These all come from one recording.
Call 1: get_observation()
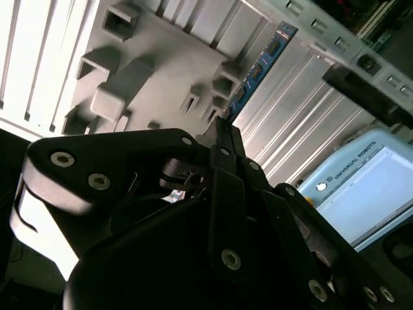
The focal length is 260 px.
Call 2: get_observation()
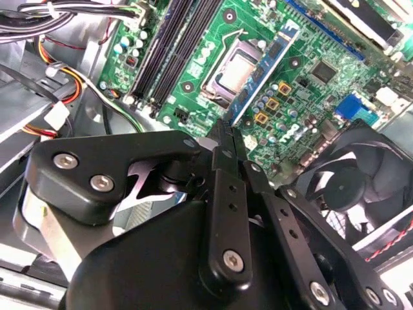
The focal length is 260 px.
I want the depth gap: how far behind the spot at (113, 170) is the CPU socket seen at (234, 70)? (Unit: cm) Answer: 16.3 cm.
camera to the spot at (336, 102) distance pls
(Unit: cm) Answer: 26.3 cm.
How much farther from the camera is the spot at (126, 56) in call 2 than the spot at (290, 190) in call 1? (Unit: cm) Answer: 11.2 cm.
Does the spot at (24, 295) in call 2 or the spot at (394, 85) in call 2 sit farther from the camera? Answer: The spot at (394, 85) in call 2.
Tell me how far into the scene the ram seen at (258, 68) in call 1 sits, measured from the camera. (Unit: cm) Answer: 16.2 cm.
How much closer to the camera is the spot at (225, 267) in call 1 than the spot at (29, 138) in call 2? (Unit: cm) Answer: 16.2 cm.
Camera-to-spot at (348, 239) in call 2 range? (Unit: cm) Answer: 19.0 cm.
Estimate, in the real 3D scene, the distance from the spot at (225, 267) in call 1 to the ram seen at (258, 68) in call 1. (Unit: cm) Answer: 13.0 cm.
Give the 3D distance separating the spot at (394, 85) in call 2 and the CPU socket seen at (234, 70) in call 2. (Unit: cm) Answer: 14.8 cm.
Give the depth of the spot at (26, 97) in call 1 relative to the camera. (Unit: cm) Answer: 38.5 cm.
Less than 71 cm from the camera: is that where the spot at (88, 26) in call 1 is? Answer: Yes.
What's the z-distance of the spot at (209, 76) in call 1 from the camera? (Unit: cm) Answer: 35.8 cm.
